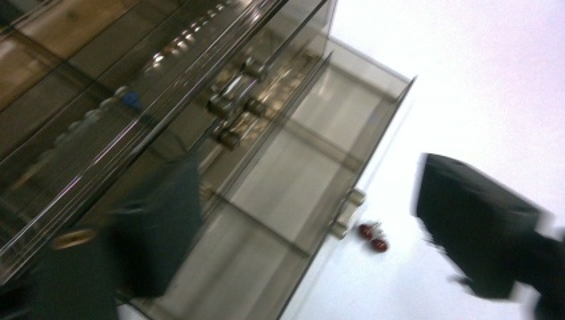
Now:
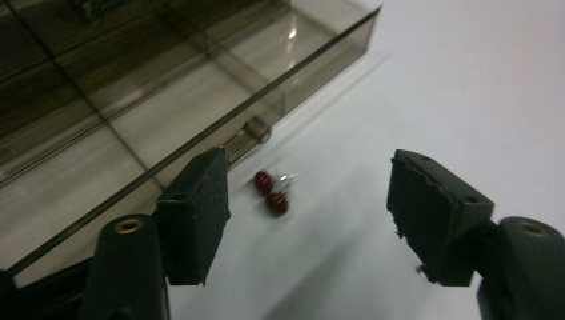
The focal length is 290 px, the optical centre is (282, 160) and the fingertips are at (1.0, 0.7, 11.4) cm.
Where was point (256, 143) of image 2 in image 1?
[357, 207]
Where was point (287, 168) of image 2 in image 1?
[373, 215]
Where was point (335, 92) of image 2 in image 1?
[388, 144]
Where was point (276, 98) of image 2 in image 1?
[362, 167]
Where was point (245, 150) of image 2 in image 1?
[350, 212]
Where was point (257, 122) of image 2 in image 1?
[357, 192]
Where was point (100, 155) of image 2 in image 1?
[234, 233]
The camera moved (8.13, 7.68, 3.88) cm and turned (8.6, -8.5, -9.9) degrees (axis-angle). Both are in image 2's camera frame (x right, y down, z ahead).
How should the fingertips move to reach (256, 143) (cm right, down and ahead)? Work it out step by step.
In image 1: (357, 207)
Lens distortion: small
Without the rotation = (357, 207) rotated by (-8.6, 8.5, 9.9) degrees = (395, 274)
Shift in x = 395 − 256 = 139 px
Pixels from centre = 395 − 282 = 113 px
Depth = (focal length × move right − pixels from centre × move ahead) / shift = (290 × 8.13 − 113 × 3.88) / 139 = (2357.7 − 438.44) / 139 = 1919.26 / 139 = 13.8 cm
Right of the camera = (x − centre x) × depth / focal length = (256 − 282) × 13.8 / 290 = -1.2 cm
Down from the camera = (y − centre y) × depth / focal length = (143 − 160) × 13.8 / 290 = -0.8 cm
From the fingertips = (right, down, depth) − fingertips = (-1.2, -0.8, 13.8) − (1.0, 0.7, 11.4) = (-2.2, -1.5, 2.4) cm
Between the fingers? no
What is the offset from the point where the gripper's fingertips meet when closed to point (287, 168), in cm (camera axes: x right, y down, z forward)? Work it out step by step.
In image 1: (373, 215)
Lens distortion: small
Without the rotation = (373, 215) rotated by (-8.6, 8.5, 9.9) degrees = (412, 287)
Shift in x = 412 − 287 = 125 px
Pixels from centre = 412 − 282 = 130 px
Depth = (focal length × move right − pixels from centre × move ahead) / shift = (290 × 8.13 − 130 × 3.88) / 125 = (2357.7 − 504.4) / 125 = 1853.3 / 125 = 14.8 cm
Right of the camera = (x − centre x) × depth / focal length = (287 − 282) × 14.8 / 290 = 0.3 cm
Down from the camera = (y − centre y) × depth / focal length = (168 − 160) × 14.8 / 290 = 0.4 cm
From the fingertips = (right, down, depth) − fingertips = (0.3, 0.4, 14.8) − (1.0, 0.7, 11.4) = (-0.7, -0.3, 3.4) cm
Between the fingers? no
